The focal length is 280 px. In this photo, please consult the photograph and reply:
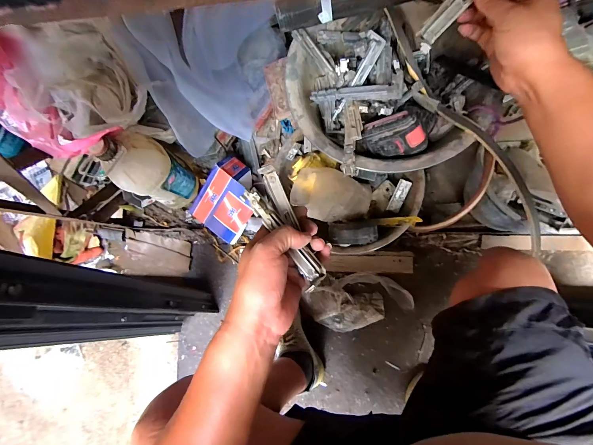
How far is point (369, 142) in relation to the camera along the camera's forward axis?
1.705 ft

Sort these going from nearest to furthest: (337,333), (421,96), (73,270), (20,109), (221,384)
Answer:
1. (221,384)
2. (73,270)
3. (421,96)
4. (20,109)
5. (337,333)

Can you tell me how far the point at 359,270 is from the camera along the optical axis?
0.801 meters

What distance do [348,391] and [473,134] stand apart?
705 millimetres

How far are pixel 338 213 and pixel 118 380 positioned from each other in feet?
2.842

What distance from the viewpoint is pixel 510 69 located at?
347 millimetres

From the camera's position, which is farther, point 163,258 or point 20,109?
point 163,258

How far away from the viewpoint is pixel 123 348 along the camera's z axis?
2.989 ft

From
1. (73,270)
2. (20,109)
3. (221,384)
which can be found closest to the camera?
(221,384)

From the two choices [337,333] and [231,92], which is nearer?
[231,92]

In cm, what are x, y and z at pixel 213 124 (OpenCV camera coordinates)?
(-20.9, -24.8, 71.6)

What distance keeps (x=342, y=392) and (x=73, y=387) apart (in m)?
0.875

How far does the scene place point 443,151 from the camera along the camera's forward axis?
1.558 ft

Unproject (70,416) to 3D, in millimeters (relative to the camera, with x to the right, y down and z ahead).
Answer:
(-730, 628, 919)

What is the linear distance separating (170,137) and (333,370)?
78.2 cm

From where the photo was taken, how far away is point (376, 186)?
0.771 metres

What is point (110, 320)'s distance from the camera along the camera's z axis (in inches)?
22.45

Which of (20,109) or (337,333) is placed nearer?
(20,109)

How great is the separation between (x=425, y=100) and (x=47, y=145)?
81.9cm

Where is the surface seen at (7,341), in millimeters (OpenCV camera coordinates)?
(-363, 150, 357)

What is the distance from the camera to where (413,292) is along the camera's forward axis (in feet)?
2.566

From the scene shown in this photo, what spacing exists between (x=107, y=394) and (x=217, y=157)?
2.698 ft

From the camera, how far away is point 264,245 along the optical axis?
0.951ft
